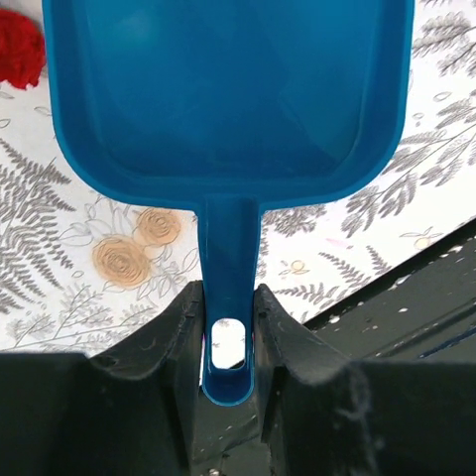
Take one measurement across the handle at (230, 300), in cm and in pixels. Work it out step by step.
Real size ≈ 7.7 cm
Edge pixels: (230, 195), (230, 405)
Apparent size = 405 − 195 = 210 px
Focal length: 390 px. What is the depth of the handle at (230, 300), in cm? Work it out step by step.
Distance = focal length × real size ÷ apparent size = 390 × 7.7 ÷ 210 = 14.3 cm
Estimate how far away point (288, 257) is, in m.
0.240
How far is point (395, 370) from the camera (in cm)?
3.4
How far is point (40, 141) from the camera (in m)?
0.225
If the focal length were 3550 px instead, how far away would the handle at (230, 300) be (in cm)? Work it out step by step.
Distance = focal length × real size ÷ apparent size = 3550 × 7.7 ÷ 210 = 130.2 cm
